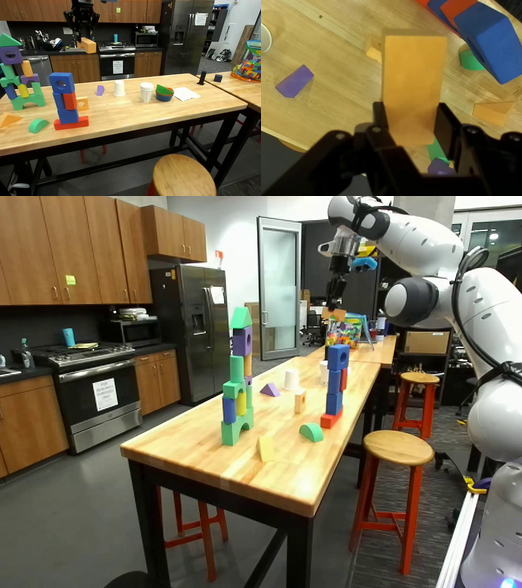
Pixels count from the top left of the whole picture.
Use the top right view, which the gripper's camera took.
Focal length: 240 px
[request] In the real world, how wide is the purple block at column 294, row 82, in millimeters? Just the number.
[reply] 44
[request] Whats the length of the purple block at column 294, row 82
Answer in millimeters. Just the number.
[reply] 90
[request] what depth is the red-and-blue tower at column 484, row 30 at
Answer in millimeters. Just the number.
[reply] 248
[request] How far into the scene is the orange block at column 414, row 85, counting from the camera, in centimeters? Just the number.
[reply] 15.8
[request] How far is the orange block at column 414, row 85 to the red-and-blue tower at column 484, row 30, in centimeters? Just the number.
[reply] 14.1
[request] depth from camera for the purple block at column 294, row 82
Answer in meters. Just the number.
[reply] 0.563
